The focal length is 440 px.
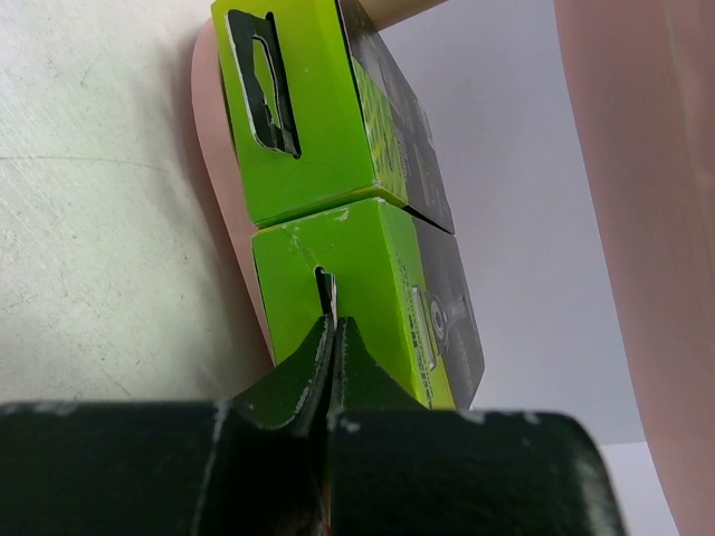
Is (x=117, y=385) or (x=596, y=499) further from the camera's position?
(x=117, y=385)

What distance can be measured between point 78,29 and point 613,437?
814 mm

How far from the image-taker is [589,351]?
602 mm

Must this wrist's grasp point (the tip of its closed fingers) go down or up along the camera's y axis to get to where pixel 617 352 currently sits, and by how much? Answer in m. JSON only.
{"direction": "down", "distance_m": 0.091}

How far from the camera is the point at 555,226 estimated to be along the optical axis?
20.05 inches

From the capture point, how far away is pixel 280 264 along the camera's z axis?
158 millimetres

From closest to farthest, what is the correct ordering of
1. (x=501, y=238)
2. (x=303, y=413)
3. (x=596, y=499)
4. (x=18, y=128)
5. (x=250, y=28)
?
(x=596, y=499)
(x=303, y=413)
(x=18, y=128)
(x=250, y=28)
(x=501, y=238)

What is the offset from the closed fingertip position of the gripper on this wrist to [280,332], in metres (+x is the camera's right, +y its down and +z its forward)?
(-0.022, 0.004, 0.010)

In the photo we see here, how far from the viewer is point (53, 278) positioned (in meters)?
0.125

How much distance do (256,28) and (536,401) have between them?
67.5 cm

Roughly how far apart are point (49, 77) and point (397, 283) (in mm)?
130

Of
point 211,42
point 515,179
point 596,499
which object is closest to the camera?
point 596,499

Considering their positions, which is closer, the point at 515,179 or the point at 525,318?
the point at 515,179

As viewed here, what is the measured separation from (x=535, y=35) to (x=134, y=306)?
1.370ft

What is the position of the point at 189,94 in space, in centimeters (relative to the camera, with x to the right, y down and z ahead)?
(-7.8, -8.4, 20.5)

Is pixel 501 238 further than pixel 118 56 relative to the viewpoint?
Yes

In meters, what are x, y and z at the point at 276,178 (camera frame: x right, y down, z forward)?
(-0.029, -0.036, 0.164)

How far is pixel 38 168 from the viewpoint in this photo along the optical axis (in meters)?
0.129

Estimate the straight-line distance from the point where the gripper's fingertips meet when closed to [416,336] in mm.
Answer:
27

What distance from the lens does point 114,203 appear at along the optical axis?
0.497 ft

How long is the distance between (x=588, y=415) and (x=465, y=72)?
54.6 cm

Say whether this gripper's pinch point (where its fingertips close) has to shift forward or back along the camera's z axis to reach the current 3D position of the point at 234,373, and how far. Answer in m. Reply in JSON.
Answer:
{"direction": "forward", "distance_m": 0.039}

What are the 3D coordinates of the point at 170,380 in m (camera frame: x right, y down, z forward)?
(-0.066, 0.038, 0.156)

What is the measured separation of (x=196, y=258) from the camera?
0.603 feet

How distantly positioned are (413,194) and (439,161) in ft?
1.010

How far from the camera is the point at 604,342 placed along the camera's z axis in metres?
0.588

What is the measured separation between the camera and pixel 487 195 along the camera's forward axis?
505mm
